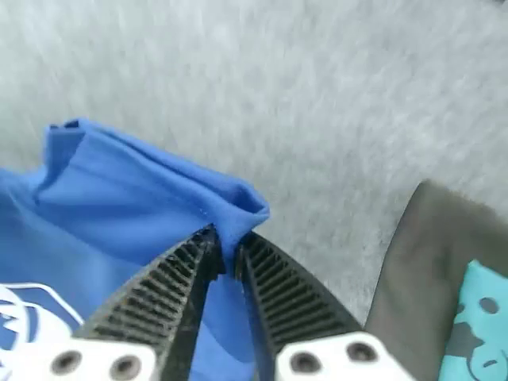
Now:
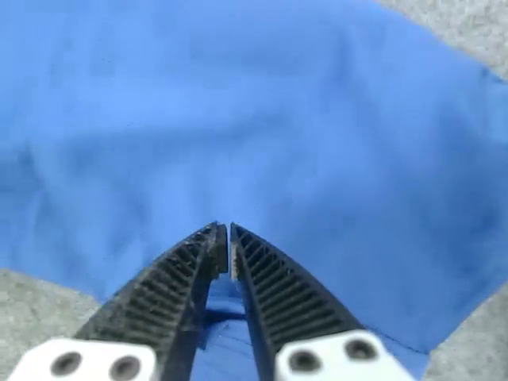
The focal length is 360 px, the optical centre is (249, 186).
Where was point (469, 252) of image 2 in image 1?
hidden
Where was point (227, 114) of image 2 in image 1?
hidden
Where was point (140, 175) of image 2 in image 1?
hidden
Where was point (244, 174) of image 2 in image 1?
hidden
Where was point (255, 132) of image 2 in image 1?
hidden
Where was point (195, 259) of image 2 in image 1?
on the gripper
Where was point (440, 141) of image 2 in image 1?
hidden
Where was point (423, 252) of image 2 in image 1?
hidden
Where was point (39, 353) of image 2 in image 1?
on the gripper
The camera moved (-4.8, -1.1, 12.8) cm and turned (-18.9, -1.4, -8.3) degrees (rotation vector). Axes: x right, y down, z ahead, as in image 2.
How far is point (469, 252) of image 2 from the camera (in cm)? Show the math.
In image 1: hidden, so can't triangulate
Estimated depth ≈ 15.5 cm
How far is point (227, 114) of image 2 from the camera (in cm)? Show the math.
In image 1: hidden, so can't triangulate
Estimated depth ≈ 14.8 cm
